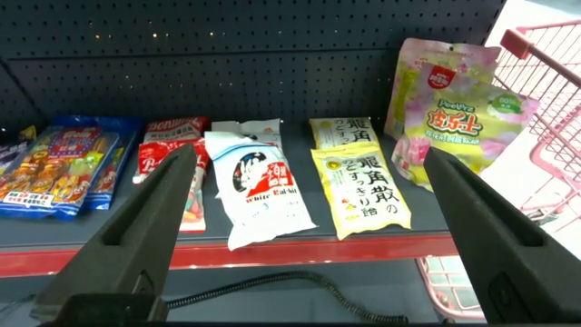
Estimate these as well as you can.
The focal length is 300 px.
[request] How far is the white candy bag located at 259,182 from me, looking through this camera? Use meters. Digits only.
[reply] 0.472
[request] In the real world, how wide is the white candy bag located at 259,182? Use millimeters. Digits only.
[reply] 117
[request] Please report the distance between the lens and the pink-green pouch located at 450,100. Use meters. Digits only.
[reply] 0.455
